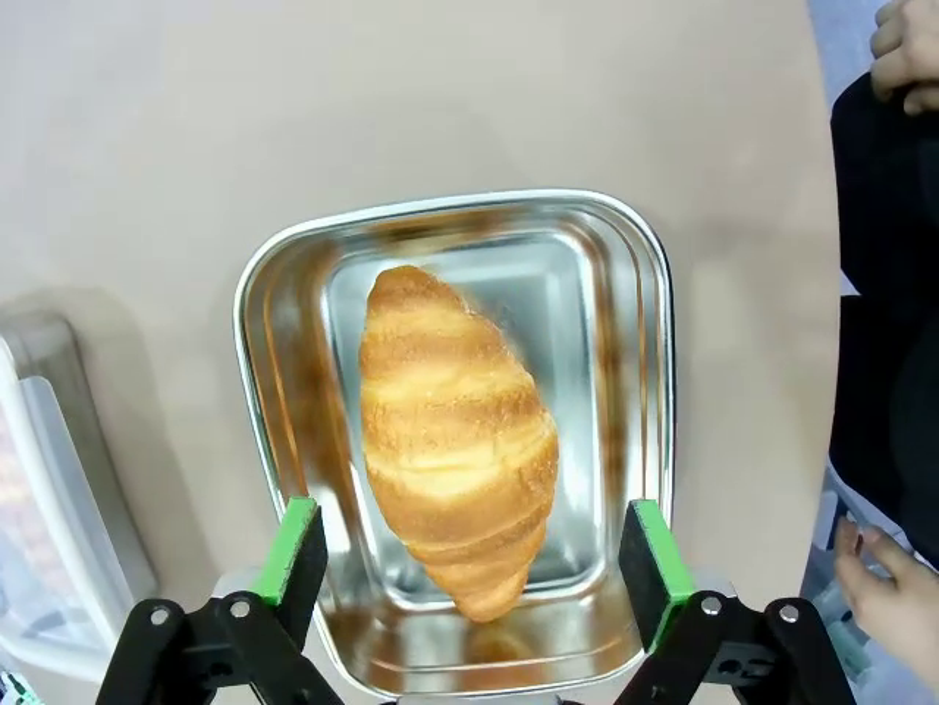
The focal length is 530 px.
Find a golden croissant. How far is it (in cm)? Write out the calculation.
Position in the image: (457, 432)
Opposite edges: (362, 447), (557, 441)
Apparent size = √((557 − 362)² + (447 − 441)²) = 195 px
Actual size ≈ 6.6 cm
Distance from the camera = focal length × actual size ÷ apparent size = 530 × 6.6 ÷ 195 = 17.9 cm
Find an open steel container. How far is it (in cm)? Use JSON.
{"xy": [646, 294], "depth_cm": 15.5}
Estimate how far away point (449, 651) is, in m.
0.204
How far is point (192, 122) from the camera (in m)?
0.182
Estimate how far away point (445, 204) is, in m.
0.140
